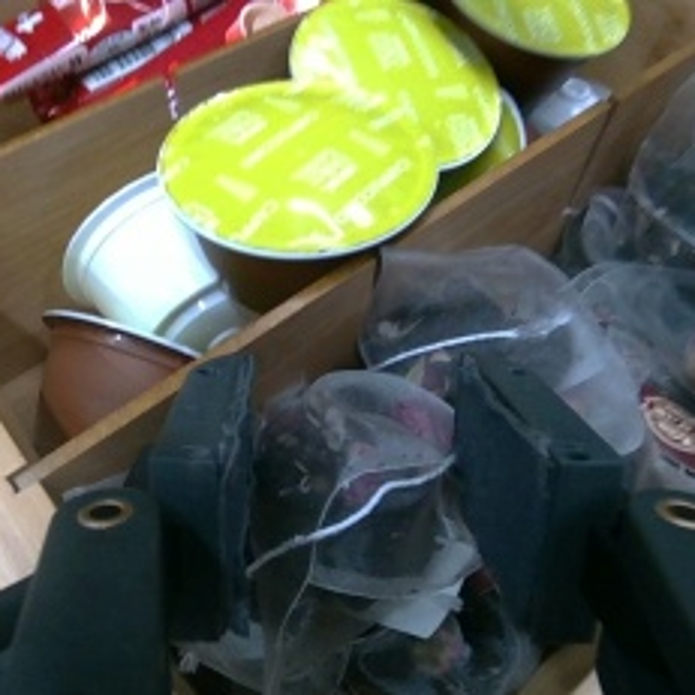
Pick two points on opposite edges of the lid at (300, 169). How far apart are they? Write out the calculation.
Real span ≈ 5.2 cm
Edge pixels: (157, 169), (434, 169)
Span in pixels = 434 − 157 = 277 px
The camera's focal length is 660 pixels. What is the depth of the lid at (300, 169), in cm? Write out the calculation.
Depth = focal length × real span / span in pixels = 660 × 5.2 / 277 = 12.4 cm
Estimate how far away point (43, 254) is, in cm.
15.4
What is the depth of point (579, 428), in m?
0.075
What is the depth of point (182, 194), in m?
0.117
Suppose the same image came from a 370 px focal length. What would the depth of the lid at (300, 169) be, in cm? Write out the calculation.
Depth = focal length × real span / span in pixels = 370 × 5.2 / 277 = 6.9 cm
